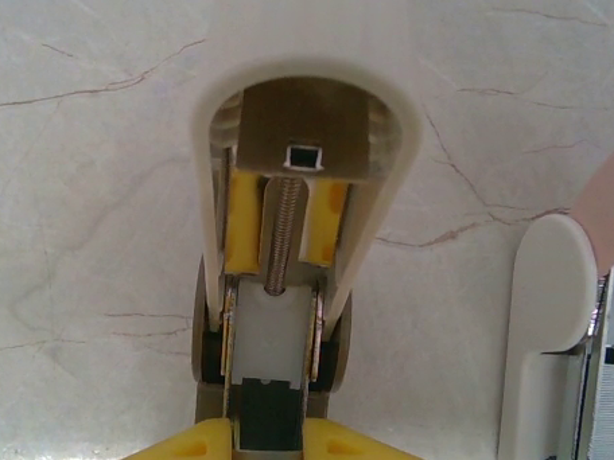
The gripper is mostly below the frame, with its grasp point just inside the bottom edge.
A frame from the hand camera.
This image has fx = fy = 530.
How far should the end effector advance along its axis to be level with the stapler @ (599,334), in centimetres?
0.9 centimetres
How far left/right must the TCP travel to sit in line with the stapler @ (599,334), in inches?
2.3 inches right
